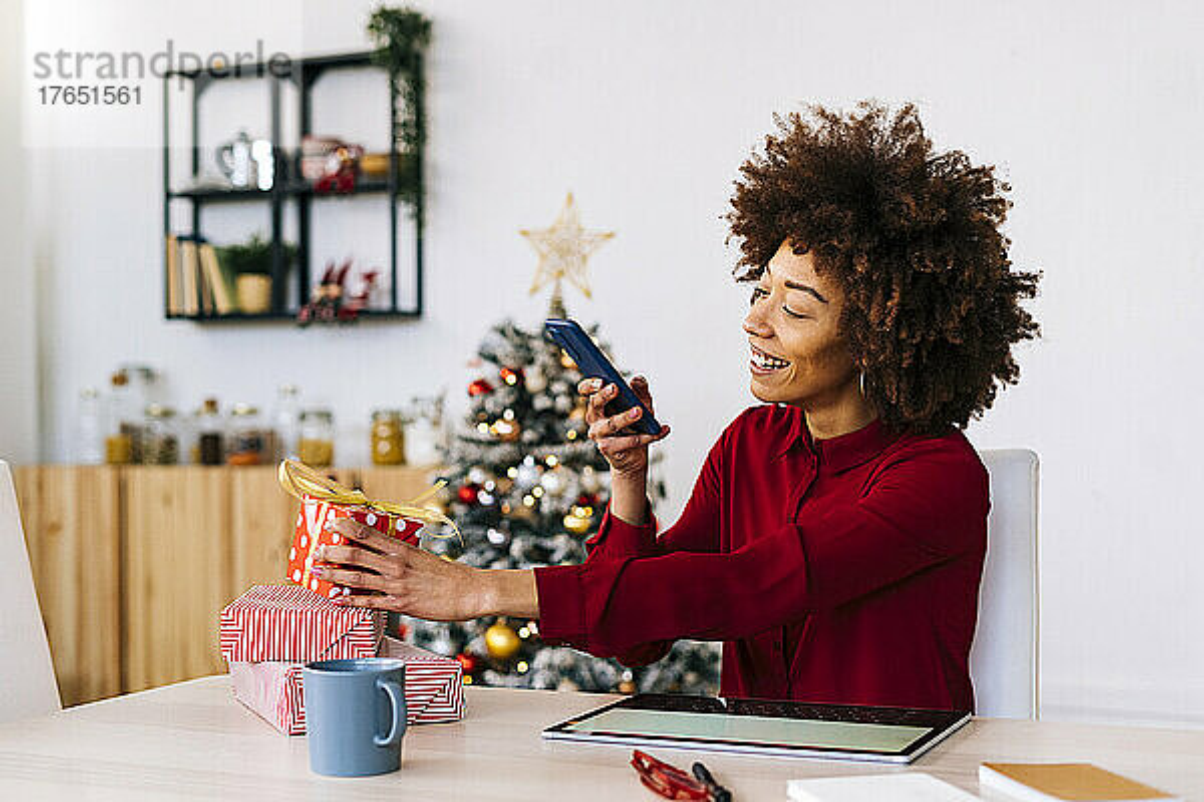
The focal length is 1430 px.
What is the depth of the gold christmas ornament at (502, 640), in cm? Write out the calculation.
Opposite edges: (500, 621), (500, 659)
True size ≈ 8.5 cm
Size in the image = 659 − 621 = 38 px
Depth = focal length × true size / size in the image = 1430 × 8.5 / 38 = 319.9 cm
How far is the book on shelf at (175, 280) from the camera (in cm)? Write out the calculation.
Opposite edges: (173, 234), (175, 317)
True size ≈ 25.0 cm
Size in the image = √((175 − 173)² + (317 − 234)²) = 83 px
Depth = focal length × true size / size in the image = 1430 × 25.0 / 83 = 430.7 cm
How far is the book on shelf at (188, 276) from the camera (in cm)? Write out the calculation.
Opposite edges: (187, 238), (187, 315)
True size ≈ 23.2 cm
Size in the image = 315 − 238 = 77 px
Depth = focal length × true size / size in the image = 1430 × 23.2 / 77 = 430.9 cm
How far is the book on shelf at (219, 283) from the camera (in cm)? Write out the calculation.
Opposite edges: (212, 244), (220, 315)
True size ≈ 21.2 cm
Size in the image = √((220 − 212)² + (315 − 244)²) = 71 px
Depth = focal length × true size / size in the image = 1430 × 21.2 / 71 = 427.0 cm
